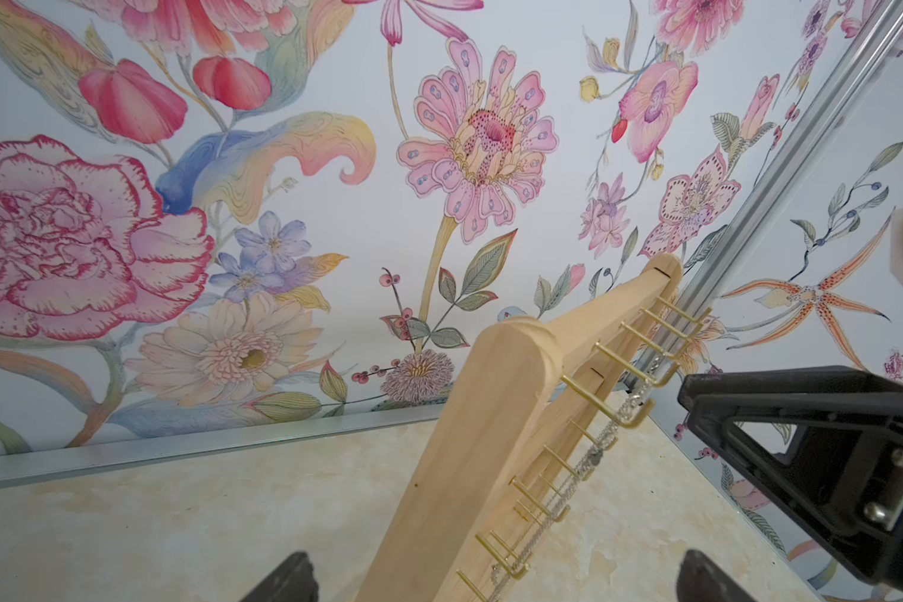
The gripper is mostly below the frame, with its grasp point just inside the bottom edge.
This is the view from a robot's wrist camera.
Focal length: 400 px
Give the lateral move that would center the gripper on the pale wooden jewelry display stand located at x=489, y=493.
Roughly 0.3 centimeters left.
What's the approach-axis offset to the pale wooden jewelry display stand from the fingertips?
Estimated 2.8 centimeters.
